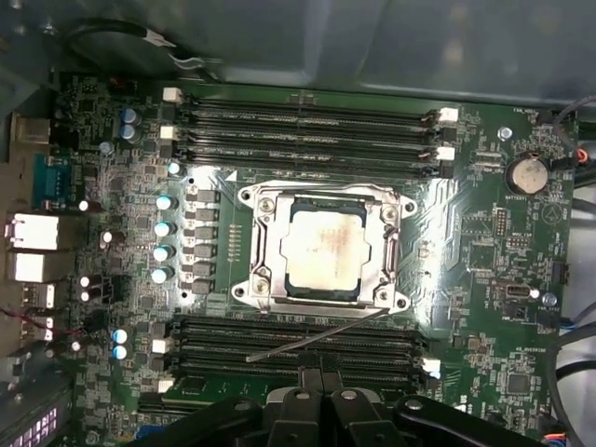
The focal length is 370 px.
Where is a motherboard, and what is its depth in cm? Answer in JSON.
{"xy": [259, 218], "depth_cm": 21.3}
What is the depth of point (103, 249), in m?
0.215
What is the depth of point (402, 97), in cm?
21.3
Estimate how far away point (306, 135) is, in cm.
21.3
